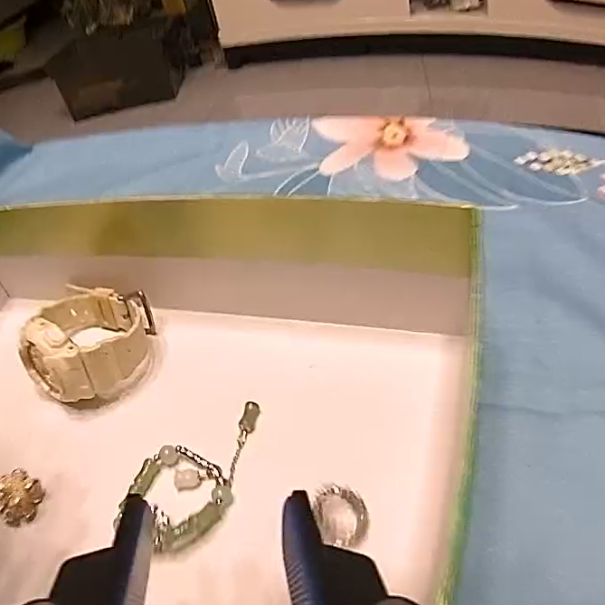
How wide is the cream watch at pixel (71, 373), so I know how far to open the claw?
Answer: The cream watch at pixel (71, 373) measures 6.2 centimeters across.
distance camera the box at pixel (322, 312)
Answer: In camera coordinates, the box at pixel (322, 312) has a depth of 25.9 centimeters.
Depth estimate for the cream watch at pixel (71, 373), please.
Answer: From the lens, the cream watch at pixel (71, 373) is about 24.7 centimeters away.
